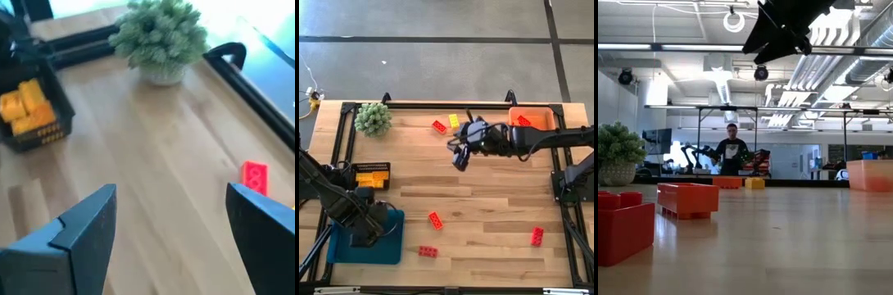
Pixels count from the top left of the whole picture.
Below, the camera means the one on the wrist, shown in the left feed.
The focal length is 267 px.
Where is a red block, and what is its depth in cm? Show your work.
Pixel: (254, 177)
Endpoints: (239, 178), (268, 178)
Apparent size = 268 − 239 = 29 px
Real size ≈ 3.8 cm
Distance = focal length × real size ÷ apparent size = 267 × 3.8 ÷ 29 = 35.0 cm
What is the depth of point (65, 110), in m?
0.406
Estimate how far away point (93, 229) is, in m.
0.074
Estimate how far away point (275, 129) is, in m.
0.433
